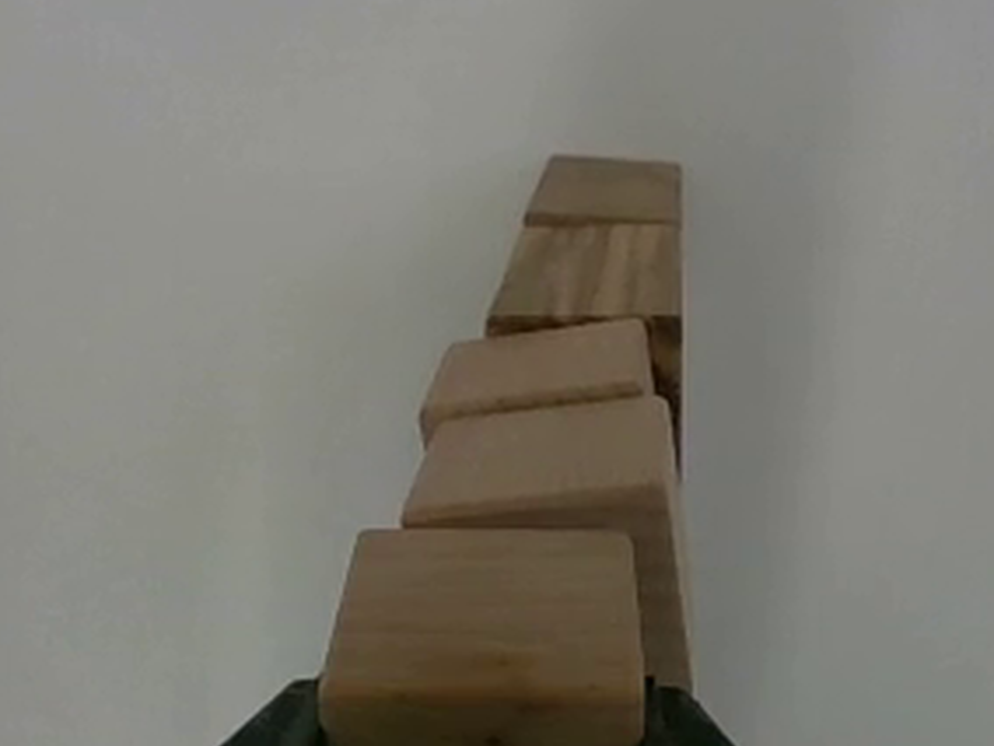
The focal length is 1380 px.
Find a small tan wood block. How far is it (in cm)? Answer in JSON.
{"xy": [596, 362], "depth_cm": 19.0}
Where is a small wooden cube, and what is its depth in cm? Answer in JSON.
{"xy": [589, 274], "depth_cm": 22.5}
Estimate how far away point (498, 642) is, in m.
0.134
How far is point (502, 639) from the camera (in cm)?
13.4
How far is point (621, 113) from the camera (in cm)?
30.4
